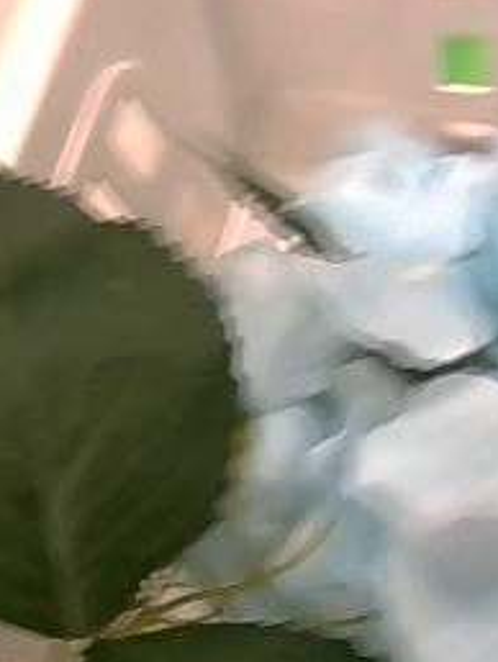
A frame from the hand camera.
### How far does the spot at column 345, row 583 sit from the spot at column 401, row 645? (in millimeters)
Close to 25 mm.

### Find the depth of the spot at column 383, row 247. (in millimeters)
The depth is 231 mm.

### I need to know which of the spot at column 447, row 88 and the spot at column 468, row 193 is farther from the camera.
The spot at column 447, row 88 sits farther back.

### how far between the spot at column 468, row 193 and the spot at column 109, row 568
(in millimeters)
Approximately 116 mm.

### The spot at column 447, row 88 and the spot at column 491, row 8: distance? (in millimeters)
Looks like 32 mm.

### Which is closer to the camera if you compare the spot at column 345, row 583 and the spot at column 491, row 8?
The spot at column 345, row 583 is closest.

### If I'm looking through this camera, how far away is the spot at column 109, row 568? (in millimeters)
Roughly 193 mm.

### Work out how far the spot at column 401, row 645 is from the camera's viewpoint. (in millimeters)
That's 191 mm.

